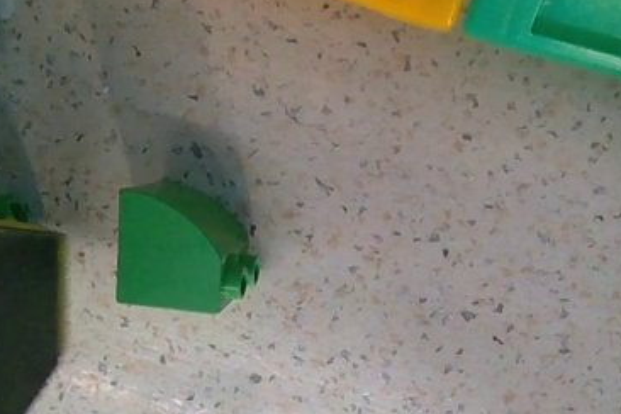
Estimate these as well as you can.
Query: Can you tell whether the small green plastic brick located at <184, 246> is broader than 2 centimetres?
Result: yes
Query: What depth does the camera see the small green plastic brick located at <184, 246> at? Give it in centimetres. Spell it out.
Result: eighteen centimetres
